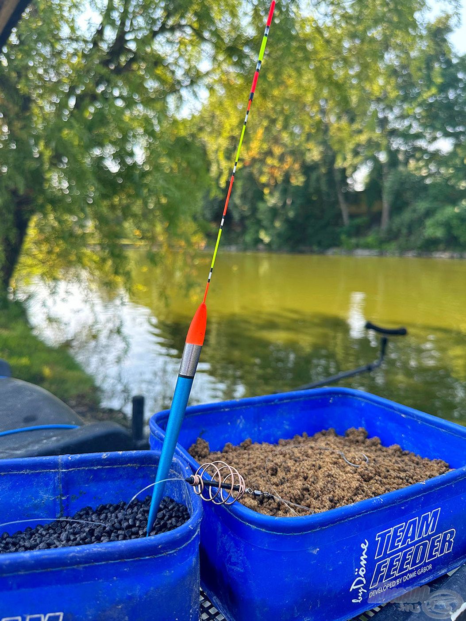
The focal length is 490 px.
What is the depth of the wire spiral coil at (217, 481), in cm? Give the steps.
Endpoints: (192, 483), (245, 483)
True size ≈ 3.5 cm
Size in the image = 245 - 192 = 53 px
Distance from the camera = focal length · true size / size in the image = 490 · 3.5 / 53 = 32.4 cm
